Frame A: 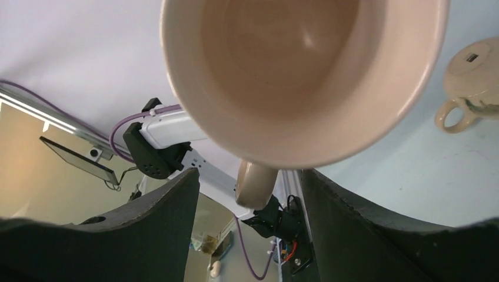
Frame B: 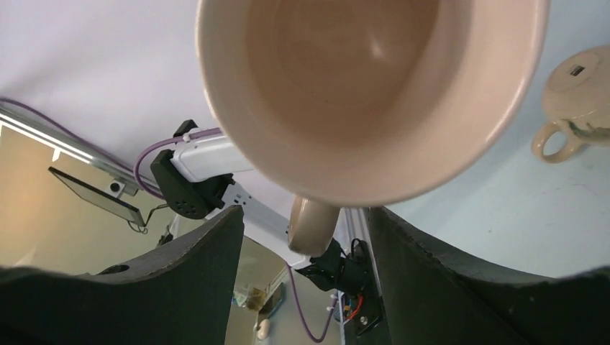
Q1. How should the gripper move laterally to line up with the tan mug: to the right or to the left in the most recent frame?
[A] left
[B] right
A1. B

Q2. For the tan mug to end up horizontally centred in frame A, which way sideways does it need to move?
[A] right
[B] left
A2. B

